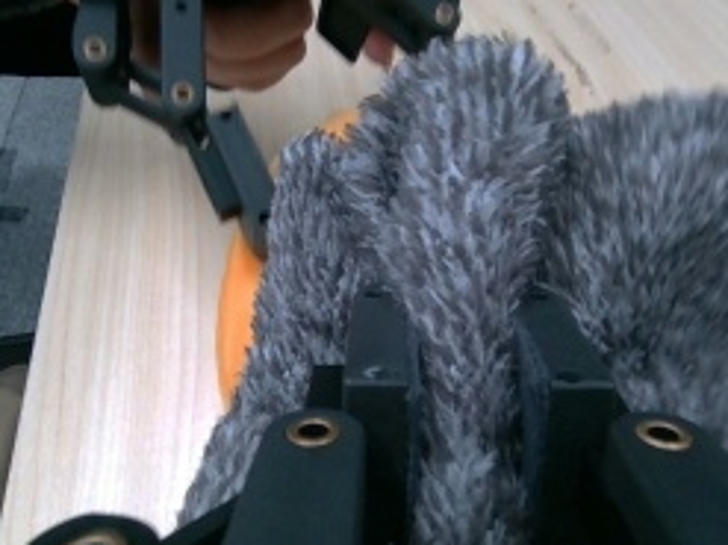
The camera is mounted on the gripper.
Please report the distance between the lens and the spot at pixel (641,493). 6.0 cm.
Going by depth from the camera, is the spot at pixel (552,472) the nearer one relative to the spot at pixel (145,378)? (Y/N) Y.
Which is more close to camera, the spot at pixel (638,1) or the spot at pixel (490,537)? The spot at pixel (490,537).
how far the spot at pixel (145,378) from the spot at pixel (638,1) 35.9 cm.
